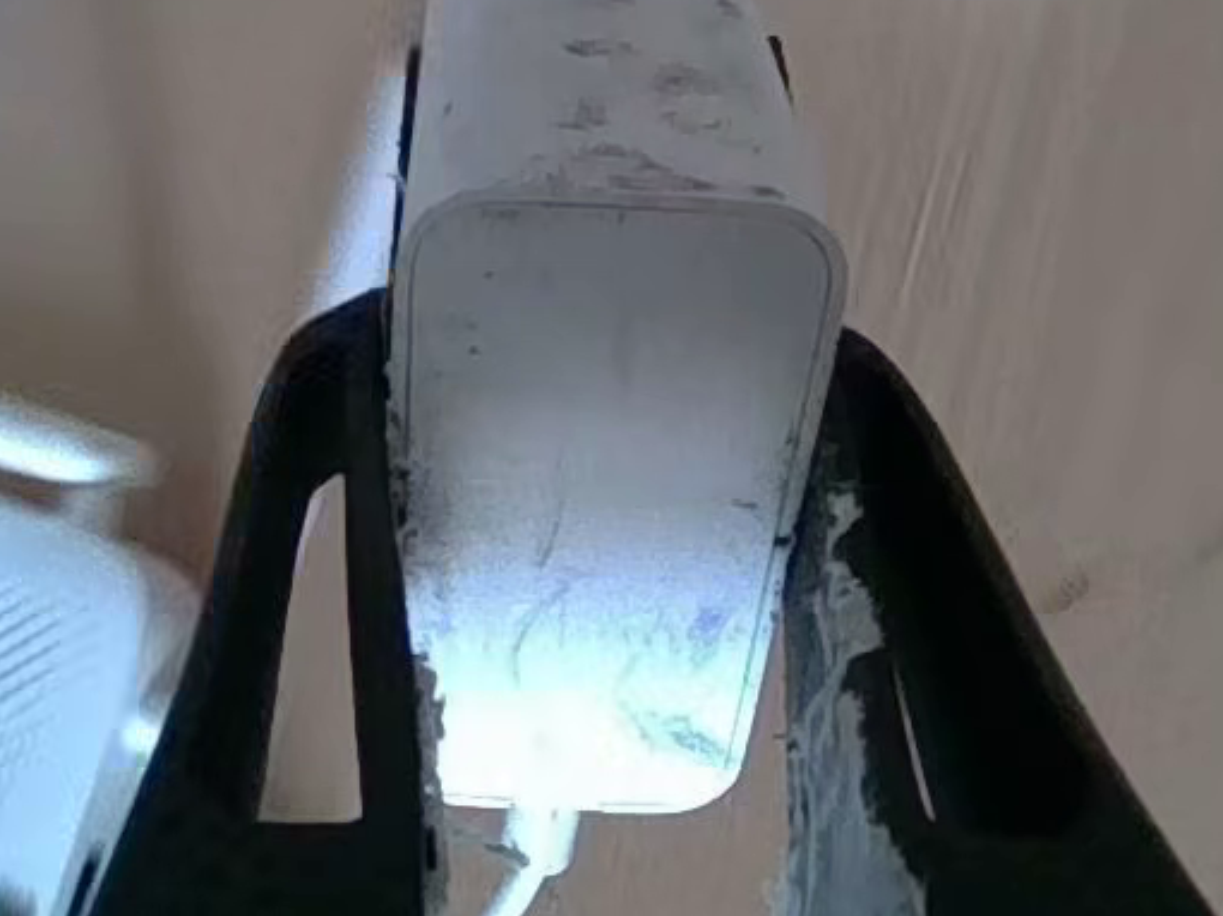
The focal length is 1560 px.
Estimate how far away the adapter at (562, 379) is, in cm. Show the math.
True size ≈ 3.1 cm
Endpoints: (388, 360), (822, 409)
Size in pixels = sqrt((822 - 388)^2 + (409 - 360)^2) = 437 px
Distance from the camera = focal length * true size / size in pixels = 1560 * 3.1 / 437 = 11.1 cm
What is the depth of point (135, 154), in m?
0.419
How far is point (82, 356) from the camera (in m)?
0.414
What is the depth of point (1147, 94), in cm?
31.7
